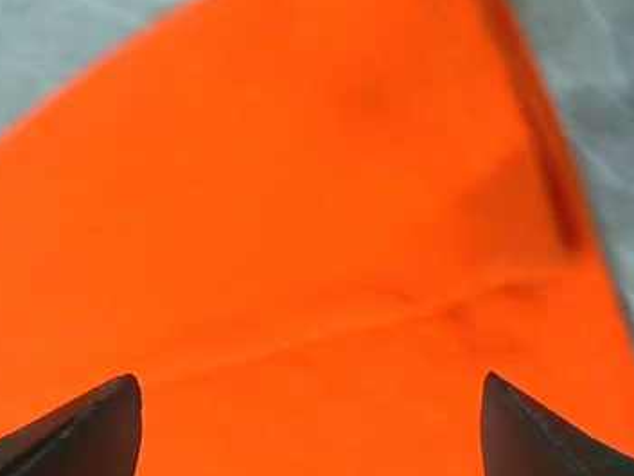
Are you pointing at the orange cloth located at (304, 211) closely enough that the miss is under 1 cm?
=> nope
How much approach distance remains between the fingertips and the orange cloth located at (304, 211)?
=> The orange cloth located at (304, 211) is 8.5 cm ahead.
